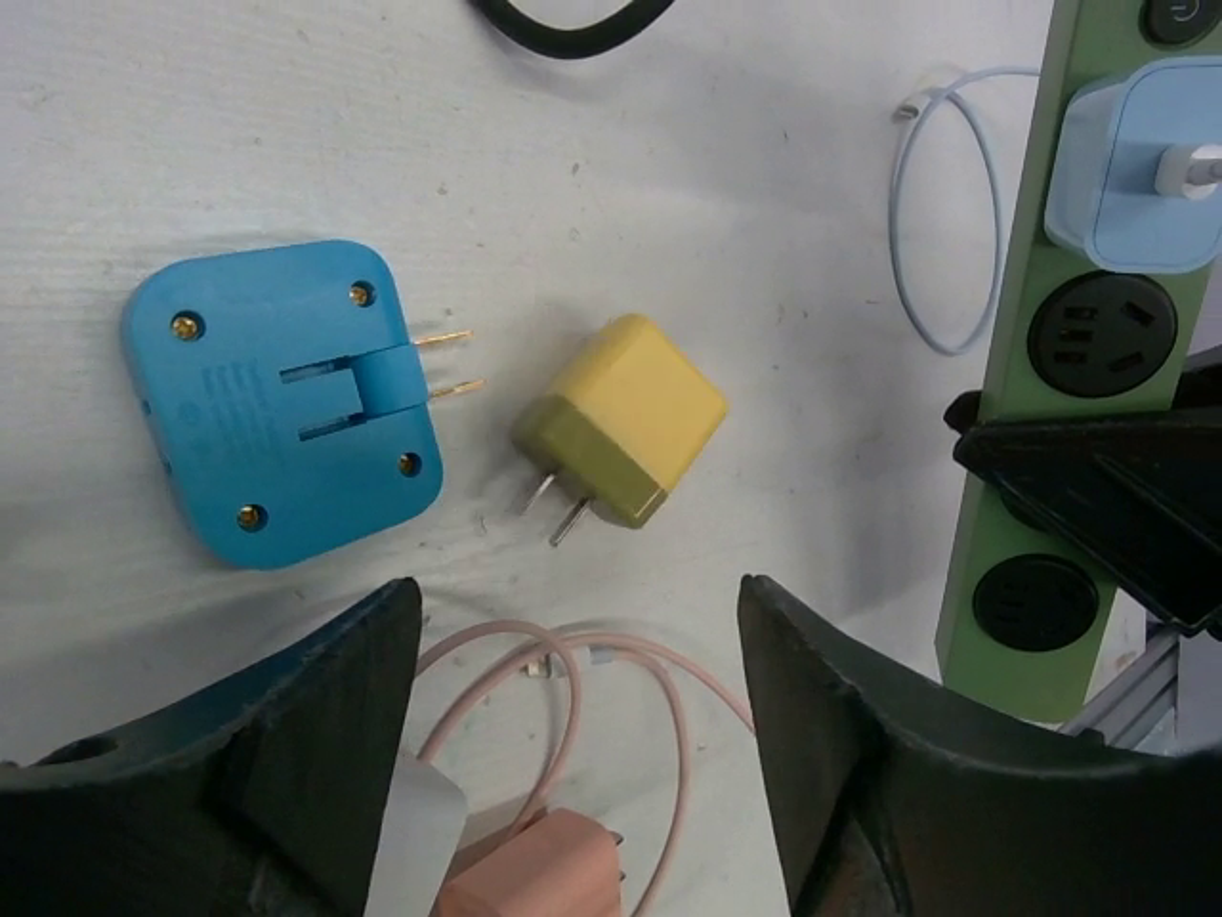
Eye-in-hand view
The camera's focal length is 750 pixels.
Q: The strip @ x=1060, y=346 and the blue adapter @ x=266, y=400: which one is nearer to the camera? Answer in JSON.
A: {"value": "blue adapter"}
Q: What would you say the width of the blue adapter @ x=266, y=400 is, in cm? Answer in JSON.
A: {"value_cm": 7.4}
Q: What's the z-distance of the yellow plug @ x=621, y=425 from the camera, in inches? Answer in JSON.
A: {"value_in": 7.8}
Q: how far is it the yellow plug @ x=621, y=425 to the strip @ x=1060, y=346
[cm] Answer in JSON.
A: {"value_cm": 12.8}
